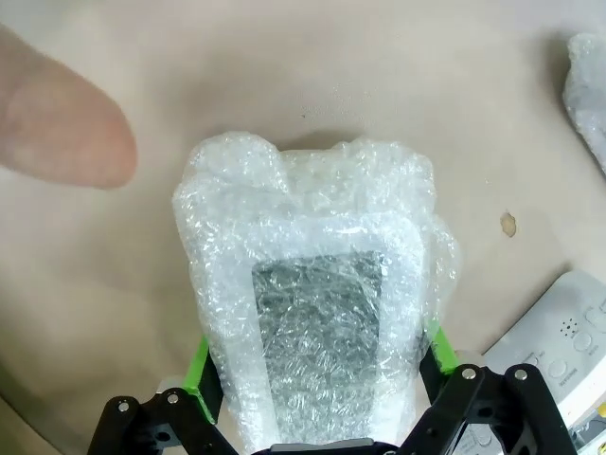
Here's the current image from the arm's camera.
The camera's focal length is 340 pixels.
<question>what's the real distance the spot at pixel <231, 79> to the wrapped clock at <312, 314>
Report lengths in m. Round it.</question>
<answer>0.09 metres.</answer>
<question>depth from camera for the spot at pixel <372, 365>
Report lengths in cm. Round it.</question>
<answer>12 centimetres.</answer>
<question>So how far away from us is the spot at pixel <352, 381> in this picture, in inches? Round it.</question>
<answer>5 inches.</answer>
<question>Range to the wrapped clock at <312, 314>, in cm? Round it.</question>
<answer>11 centimetres.</answer>
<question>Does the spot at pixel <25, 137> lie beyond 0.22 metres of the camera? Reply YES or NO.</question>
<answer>NO.</answer>
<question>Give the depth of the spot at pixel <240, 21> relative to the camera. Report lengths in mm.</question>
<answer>117 millimetres.</answer>
